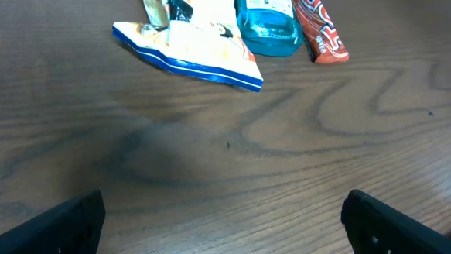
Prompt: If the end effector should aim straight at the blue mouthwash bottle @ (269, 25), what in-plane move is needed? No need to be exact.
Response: 5 cm to the right and 4 cm up

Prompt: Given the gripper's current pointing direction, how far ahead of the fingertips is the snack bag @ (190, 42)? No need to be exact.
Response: 16 cm

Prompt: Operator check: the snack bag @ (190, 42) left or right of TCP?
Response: left

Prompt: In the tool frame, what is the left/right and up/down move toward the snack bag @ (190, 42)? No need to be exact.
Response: 3 cm to the left and 3 cm up

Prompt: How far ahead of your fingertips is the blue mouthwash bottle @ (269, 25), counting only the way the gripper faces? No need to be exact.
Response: 21 cm

